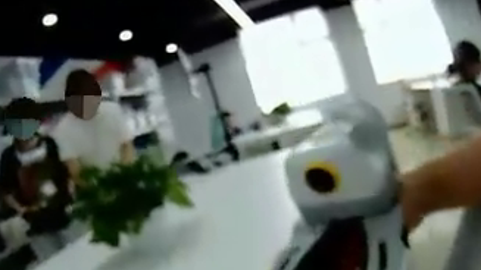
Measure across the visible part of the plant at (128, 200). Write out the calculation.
True span ≈ 18.9 cm
Endpoints: (109, 165), (142, 225)
Span in the image = sqrt((142 - 109)^2 + (225 - 165)^2) = 68 px
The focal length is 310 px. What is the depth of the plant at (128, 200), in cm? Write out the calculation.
Depth = focal length * true span / span in the image = 310 * 18.9 / 68 = 86.2 cm
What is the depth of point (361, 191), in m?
0.201
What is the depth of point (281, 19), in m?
4.779
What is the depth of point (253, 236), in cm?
78.2
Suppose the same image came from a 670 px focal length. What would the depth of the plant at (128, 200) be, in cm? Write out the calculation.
Depth = focal length * true span / span in the image = 670 * 18.9 / 68 = 186.2 cm
